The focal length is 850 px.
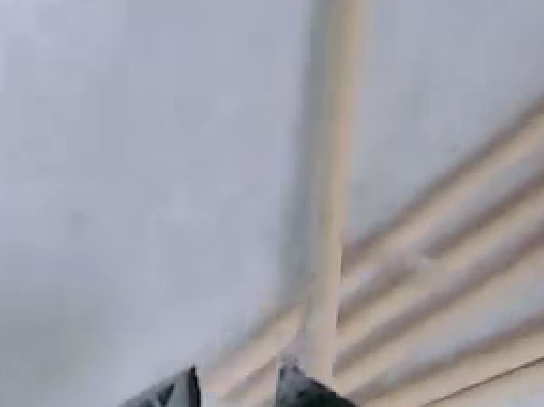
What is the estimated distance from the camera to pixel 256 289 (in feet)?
0.630

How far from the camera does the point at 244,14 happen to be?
192 mm

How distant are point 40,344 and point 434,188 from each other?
0.322ft

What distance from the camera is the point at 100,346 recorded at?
197 millimetres

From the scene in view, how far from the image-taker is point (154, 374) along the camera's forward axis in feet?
0.640

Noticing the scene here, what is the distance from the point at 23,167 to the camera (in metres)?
0.199

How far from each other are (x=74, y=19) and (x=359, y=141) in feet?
0.235

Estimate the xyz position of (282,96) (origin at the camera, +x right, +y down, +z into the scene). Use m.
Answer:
(0.002, -0.024, 0.191)

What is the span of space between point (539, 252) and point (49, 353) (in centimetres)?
11.4

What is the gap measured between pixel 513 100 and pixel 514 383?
0.061 meters

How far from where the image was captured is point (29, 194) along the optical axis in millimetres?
198

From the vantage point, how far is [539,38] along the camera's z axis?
0.185 m

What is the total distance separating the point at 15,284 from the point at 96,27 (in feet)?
0.207

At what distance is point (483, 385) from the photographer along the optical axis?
7.29 inches

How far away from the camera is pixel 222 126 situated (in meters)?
0.193

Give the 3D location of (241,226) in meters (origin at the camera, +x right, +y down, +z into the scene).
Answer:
(-0.007, 0.005, 0.192)

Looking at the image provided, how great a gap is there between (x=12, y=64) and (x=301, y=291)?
0.086m

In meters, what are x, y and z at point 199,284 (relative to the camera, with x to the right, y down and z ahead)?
(-0.017, 0.019, 0.194)
